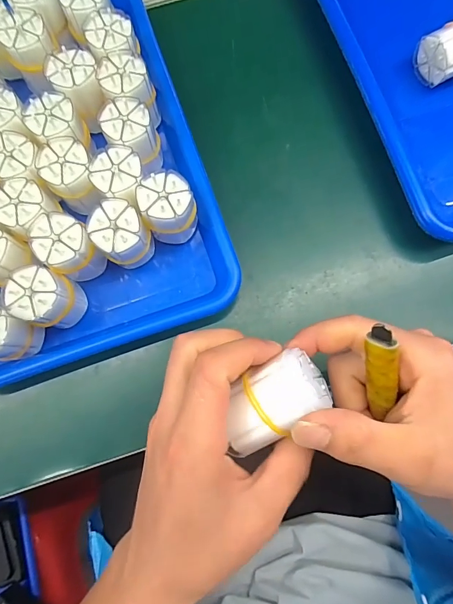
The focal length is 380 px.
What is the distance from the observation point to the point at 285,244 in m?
0.326

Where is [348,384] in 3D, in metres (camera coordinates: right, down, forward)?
(0.069, 0.047, 0.217)

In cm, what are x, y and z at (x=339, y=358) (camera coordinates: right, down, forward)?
(6.5, 3.2, 22.0)

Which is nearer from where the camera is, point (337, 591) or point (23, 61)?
point (23, 61)

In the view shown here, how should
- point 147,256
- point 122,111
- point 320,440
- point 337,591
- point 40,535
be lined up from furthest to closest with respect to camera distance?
point 40,535 > point 337,591 > point 147,256 > point 122,111 > point 320,440

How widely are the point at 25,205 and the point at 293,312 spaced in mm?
218

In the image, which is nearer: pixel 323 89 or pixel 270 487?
pixel 270 487

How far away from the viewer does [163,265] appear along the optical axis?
32.3 centimetres

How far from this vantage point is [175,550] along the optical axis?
0.183 meters

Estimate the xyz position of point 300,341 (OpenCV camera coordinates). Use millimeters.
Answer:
(42, 22, 213)

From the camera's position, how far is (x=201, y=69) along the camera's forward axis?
1.137 feet

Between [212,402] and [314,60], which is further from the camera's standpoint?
[314,60]

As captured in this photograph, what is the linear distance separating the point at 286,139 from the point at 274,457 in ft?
0.901

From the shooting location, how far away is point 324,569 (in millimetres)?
360

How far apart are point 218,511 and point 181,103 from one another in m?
0.309

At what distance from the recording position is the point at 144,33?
33.8cm

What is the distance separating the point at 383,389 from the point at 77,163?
25.4 centimetres

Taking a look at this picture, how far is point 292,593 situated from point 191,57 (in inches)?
19.55

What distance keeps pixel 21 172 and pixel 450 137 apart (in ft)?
1.255

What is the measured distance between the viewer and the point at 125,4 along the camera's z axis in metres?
0.342

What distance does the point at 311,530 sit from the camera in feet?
1.195

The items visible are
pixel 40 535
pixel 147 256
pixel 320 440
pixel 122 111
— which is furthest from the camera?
pixel 40 535

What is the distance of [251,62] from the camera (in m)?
0.363
